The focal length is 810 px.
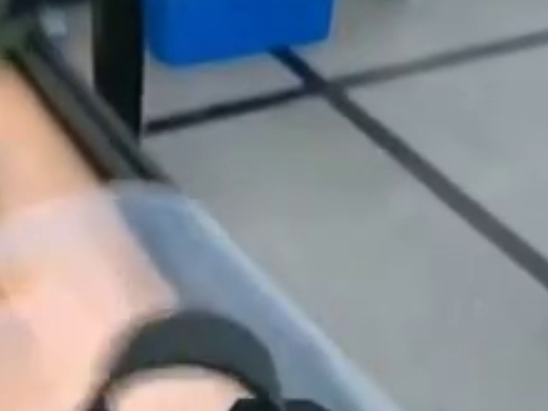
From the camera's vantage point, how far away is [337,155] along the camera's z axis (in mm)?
1929

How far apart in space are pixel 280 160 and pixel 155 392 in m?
1.625

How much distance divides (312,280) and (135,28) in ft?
3.720

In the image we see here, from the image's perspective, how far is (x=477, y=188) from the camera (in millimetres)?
1885

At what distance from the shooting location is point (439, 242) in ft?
5.621

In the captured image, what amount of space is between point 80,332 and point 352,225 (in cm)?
144.9

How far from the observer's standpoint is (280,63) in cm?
226.4

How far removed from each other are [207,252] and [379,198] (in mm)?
1600

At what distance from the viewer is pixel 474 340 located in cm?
149.8

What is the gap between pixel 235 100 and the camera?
2087 mm

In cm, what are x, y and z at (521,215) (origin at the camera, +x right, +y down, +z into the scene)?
(53.4, 2.7, 182.4)

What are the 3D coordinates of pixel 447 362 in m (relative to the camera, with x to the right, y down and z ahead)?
(0.304, 0.280, 1.445)

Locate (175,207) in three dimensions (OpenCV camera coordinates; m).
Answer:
(-0.030, 0.001, 0.241)

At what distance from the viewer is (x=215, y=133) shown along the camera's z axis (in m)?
1.953

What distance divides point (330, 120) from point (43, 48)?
1.654m

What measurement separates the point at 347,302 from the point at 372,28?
118.5 centimetres

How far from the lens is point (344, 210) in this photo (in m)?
1.766

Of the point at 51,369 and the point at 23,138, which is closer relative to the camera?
the point at 51,369

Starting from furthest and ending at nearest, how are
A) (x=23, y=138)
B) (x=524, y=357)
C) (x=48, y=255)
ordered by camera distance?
1. (x=524, y=357)
2. (x=23, y=138)
3. (x=48, y=255)

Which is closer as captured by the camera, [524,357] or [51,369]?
[51,369]

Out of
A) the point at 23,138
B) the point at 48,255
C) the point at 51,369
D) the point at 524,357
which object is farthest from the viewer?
the point at 524,357

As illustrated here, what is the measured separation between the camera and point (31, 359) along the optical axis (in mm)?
285
